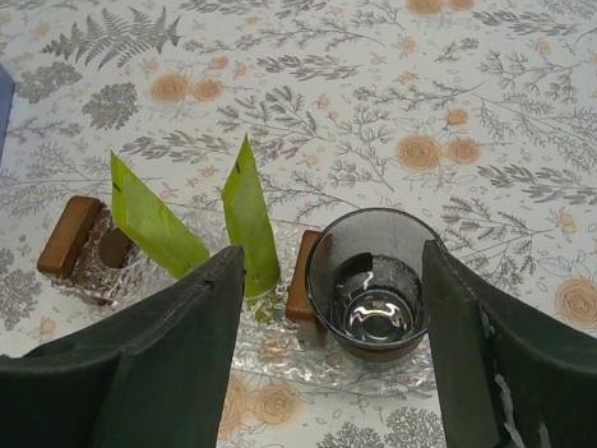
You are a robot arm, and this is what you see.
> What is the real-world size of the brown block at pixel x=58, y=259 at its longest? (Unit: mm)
Roughly 58 millimetres.
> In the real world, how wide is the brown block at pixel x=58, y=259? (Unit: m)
0.022 metres or so.
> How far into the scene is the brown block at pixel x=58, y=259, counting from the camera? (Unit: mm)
Its depth is about 327 millimetres.
